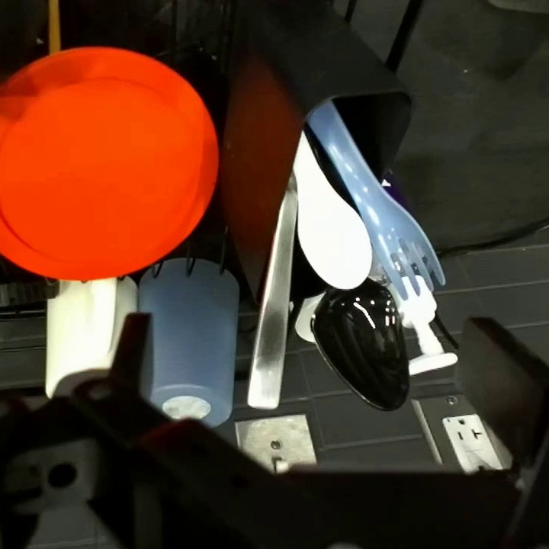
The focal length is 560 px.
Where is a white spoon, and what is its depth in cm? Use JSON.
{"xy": [335, 241], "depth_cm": 28.4}
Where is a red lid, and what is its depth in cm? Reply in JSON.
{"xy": [101, 151], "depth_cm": 34.0}
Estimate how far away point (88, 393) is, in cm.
11.1
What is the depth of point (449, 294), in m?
0.568
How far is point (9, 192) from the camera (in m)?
0.335
